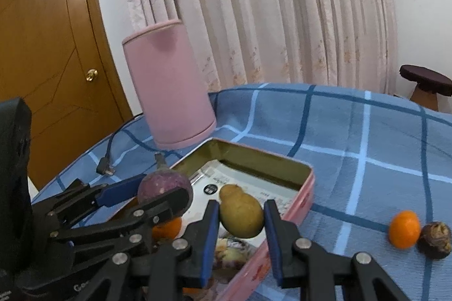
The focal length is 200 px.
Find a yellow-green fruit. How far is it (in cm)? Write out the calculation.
Position in the image: (241, 215)
Edges: (219, 212), (262, 210)
Size in the image = √((262 − 219)² + (212 − 210)²) = 43 px
Actual size ≈ 2.4 cm
Distance = focal length × actual size / size in the image = 200 × 2.4 / 43 = 11.2 cm
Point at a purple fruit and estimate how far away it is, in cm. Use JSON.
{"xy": [164, 189], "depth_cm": 14.7}
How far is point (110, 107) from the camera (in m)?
0.88
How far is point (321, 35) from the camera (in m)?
1.06
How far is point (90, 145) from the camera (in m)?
0.86
